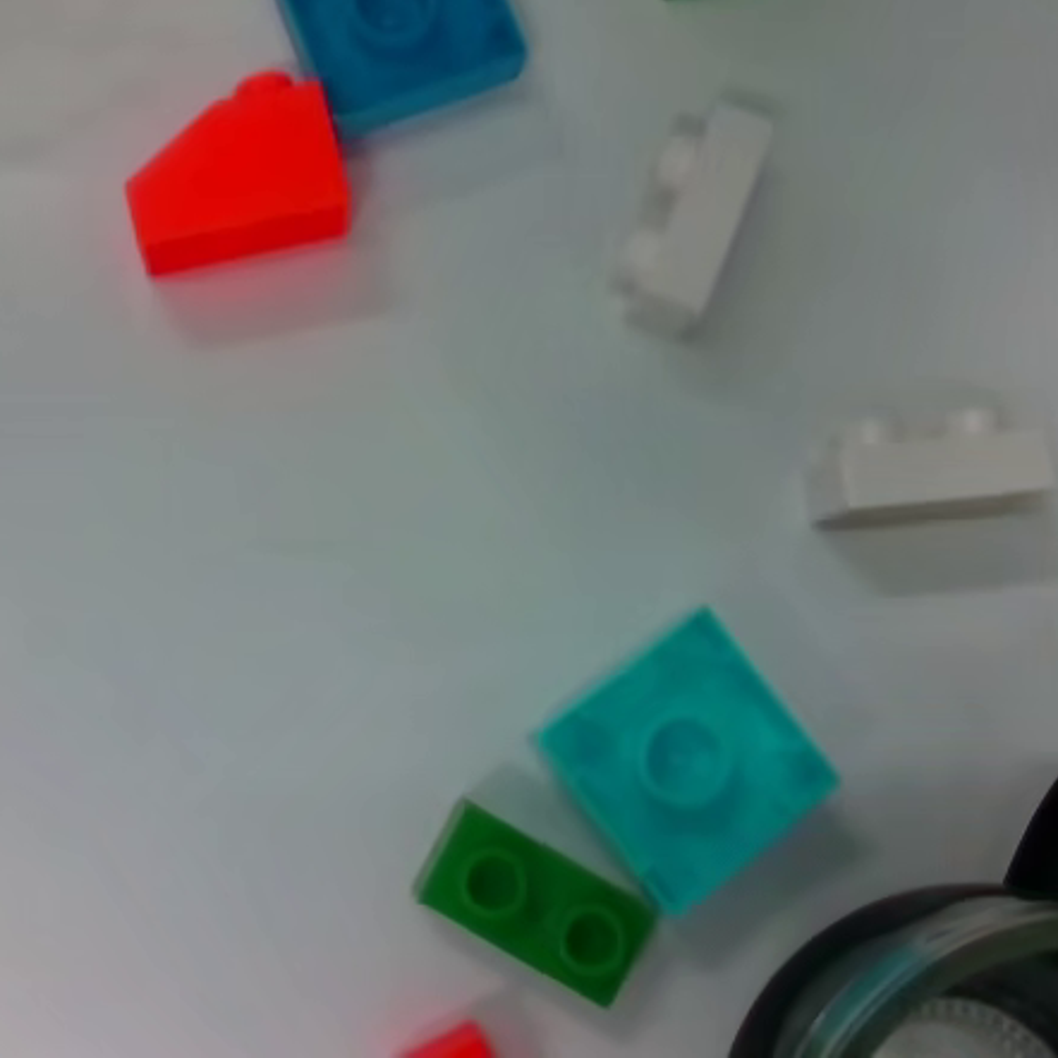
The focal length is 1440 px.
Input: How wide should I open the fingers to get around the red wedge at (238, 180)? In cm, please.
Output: 3.2
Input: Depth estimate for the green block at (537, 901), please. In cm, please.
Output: 20.7
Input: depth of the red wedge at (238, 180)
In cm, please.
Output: 21.9
